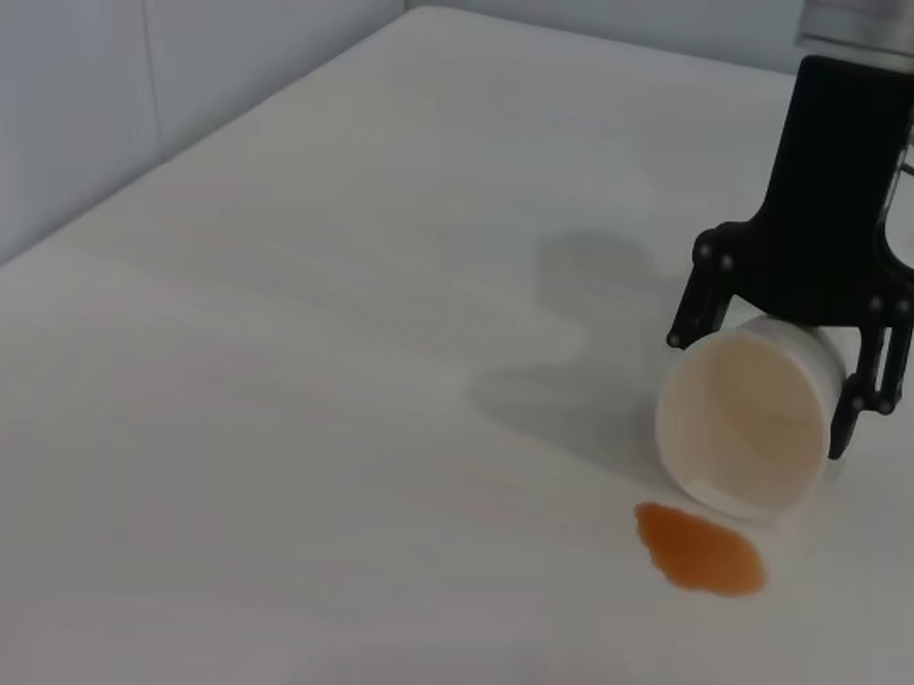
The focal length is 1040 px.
Picture a shutter sliding up over the image from the bottom. Which gets covered first: the blot or the cup? Answer: The blot.
If you guide a person sharing the camera's view toward the cup by clock directions, with 12 straight ahead, is it closer to 3 o'clock or 9 o'clock? Answer: 3 o'clock.
